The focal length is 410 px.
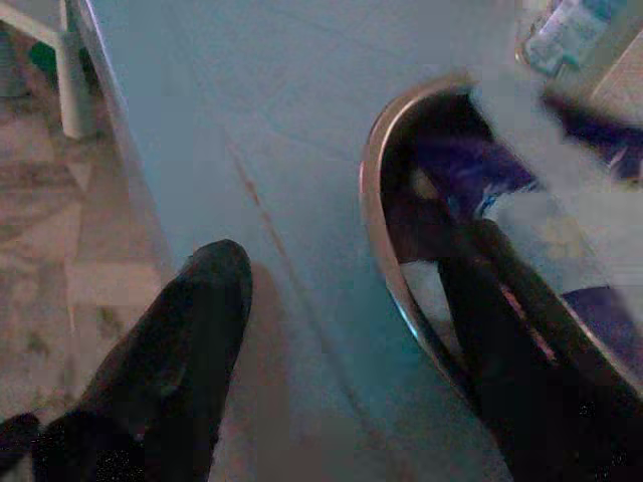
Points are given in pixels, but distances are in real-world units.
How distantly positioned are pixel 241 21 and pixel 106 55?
6.7cm

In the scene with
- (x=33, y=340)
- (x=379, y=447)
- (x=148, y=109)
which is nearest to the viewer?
(x=379, y=447)

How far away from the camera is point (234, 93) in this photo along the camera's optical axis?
16.5 cm

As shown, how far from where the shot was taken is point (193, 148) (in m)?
0.141

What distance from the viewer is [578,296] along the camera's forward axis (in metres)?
0.098

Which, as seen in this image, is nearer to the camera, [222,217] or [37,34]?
[222,217]

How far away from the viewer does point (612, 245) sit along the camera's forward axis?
0.338ft

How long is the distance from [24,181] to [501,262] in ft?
3.762

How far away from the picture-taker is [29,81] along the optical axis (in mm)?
1105

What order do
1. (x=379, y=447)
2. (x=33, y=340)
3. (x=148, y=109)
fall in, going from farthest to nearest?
(x=33, y=340) > (x=148, y=109) > (x=379, y=447)

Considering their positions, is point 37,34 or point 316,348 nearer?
point 316,348

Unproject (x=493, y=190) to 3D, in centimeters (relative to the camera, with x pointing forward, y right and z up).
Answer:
(11.5, 4.9, 1.3)

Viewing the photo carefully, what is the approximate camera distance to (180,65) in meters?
0.169

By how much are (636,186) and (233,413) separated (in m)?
0.128

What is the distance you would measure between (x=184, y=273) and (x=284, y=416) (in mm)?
41

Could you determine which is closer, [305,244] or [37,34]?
[305,244]

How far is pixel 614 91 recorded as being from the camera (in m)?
0.211

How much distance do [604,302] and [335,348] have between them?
0.065 m

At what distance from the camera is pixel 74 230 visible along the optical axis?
90.8 cm

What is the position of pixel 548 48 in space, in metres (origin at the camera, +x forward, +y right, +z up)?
(0.231, 0.130, 0.107)

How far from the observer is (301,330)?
0.105 m

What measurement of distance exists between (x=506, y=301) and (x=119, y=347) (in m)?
0.063

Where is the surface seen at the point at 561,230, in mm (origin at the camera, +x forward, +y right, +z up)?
(107, 63, 2)
